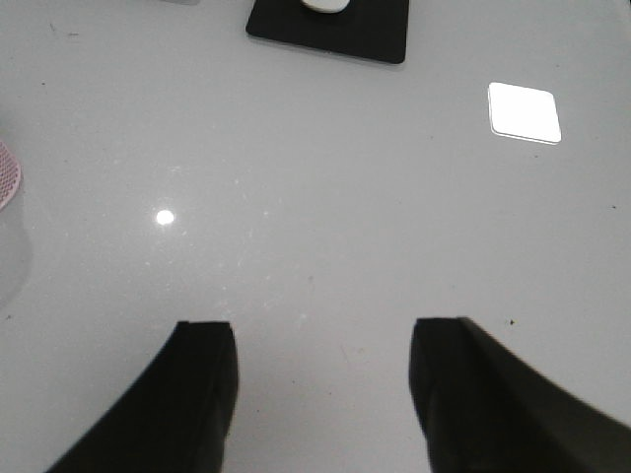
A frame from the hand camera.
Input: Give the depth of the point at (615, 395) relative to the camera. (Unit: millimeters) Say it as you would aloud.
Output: Three hundred thirty-six millimetres.
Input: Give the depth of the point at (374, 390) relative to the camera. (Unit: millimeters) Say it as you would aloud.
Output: Three hundred nineteen millimetres.
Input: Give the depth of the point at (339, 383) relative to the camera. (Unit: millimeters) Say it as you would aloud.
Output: Three hundred eighteen millimetres.
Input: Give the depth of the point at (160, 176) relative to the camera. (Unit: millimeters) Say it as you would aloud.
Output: Three hundred eighty-seven millimetres.
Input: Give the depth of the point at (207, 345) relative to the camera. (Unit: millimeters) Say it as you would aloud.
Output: One hundred millimetres.
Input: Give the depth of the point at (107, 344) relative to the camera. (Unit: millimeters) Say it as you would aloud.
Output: Three hundred fourteen millimetres.
